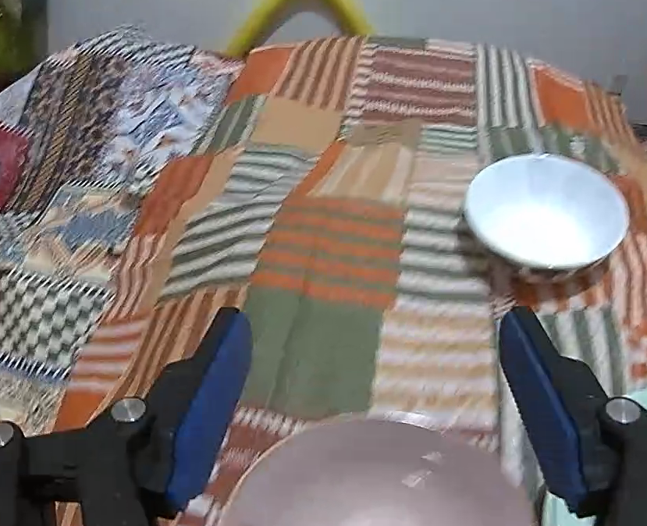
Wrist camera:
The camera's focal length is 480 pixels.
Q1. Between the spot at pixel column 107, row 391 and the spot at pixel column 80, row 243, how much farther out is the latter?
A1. It's 17.4 centimetres deeper.

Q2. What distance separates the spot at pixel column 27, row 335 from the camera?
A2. That's 48.0 centimetres.

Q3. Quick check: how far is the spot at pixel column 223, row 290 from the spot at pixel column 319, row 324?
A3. Around 8.8 centimetres, point to point.

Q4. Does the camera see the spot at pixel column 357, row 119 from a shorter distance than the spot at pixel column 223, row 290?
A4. No.

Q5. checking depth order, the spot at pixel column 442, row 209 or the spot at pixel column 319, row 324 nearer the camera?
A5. That's the spot at pixel column 319, row 324.

